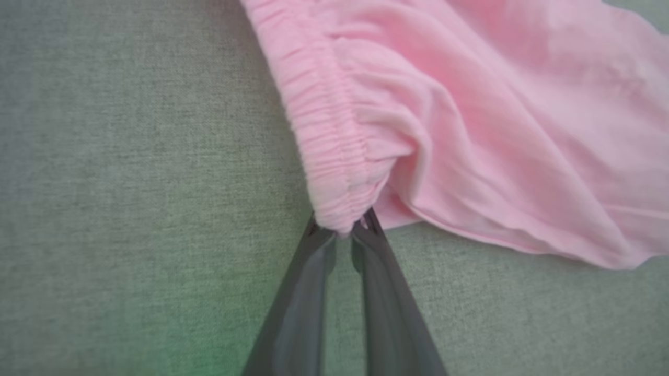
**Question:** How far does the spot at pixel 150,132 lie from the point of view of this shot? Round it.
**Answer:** 10 cm

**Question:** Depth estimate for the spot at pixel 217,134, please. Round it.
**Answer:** 10 cm

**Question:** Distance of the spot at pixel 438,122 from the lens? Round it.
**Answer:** 10 cm

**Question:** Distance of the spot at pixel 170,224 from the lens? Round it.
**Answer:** 9 cm

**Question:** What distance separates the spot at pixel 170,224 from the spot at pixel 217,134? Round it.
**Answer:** 4 cm

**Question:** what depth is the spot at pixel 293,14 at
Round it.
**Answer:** 9 cm

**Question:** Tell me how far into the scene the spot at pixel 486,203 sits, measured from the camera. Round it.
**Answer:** 10 cm

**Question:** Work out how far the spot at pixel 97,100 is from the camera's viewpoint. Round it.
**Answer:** 10 cm

